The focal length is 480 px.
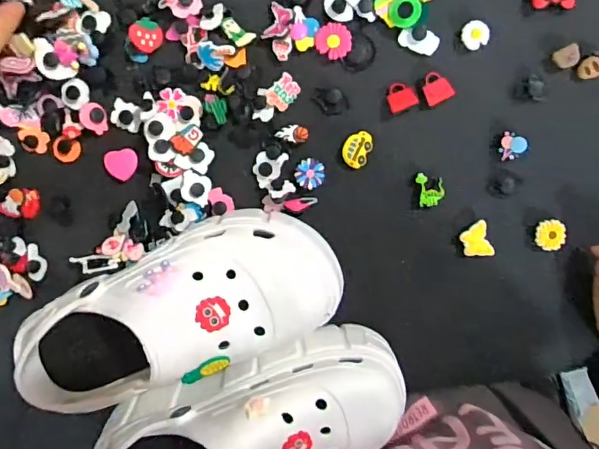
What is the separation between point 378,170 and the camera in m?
0.39

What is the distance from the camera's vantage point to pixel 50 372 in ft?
1.23

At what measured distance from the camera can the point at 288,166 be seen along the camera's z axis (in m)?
0.40

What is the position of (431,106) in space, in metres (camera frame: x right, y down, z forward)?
(0.107, -0.095, 0.384)

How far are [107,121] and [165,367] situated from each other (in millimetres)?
215

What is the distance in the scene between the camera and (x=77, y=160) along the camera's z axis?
0.41m

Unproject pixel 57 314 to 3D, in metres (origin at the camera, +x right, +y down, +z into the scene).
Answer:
(-0.175, 0.065, 0.345)

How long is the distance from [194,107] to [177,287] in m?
0.16

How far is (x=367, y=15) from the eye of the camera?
0.38 metres

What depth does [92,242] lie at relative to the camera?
41.7cm

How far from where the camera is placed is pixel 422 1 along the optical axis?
371 mm

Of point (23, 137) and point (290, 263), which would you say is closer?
point (290, 263)

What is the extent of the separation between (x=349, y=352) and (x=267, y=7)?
0.28 m

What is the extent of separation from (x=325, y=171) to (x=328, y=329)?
133mm

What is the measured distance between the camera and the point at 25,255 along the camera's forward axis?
0.42 metres

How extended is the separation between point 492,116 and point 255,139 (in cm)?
19.3

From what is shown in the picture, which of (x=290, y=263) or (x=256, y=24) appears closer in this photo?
(x=290, y=263)

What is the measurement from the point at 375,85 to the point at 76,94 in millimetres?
247

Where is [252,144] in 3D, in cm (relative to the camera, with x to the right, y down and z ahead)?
(-3.9, -6.7, 39.6)

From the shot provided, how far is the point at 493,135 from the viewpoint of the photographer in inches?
15.23

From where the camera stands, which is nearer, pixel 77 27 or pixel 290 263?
pixel 290 263
